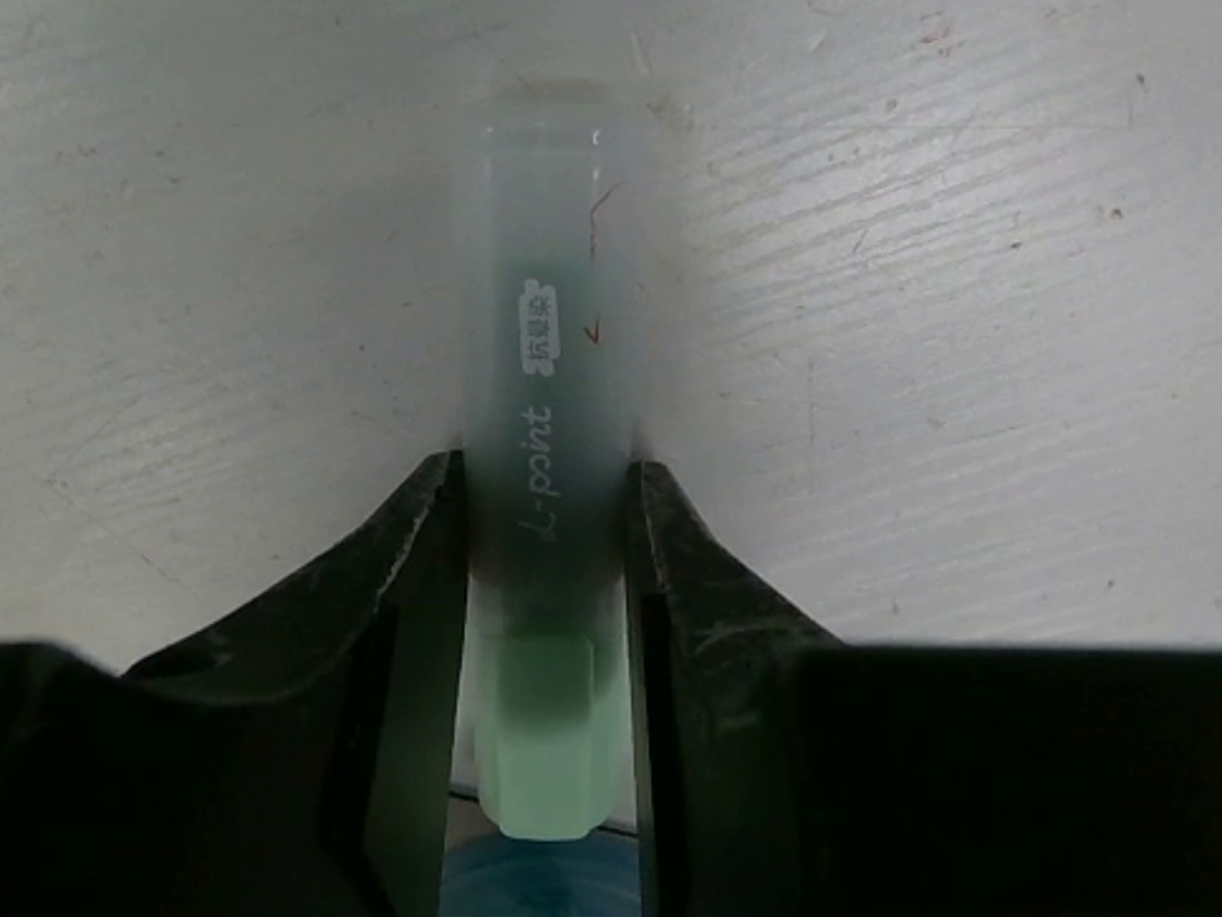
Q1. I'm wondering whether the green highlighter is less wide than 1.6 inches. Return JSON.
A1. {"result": true}

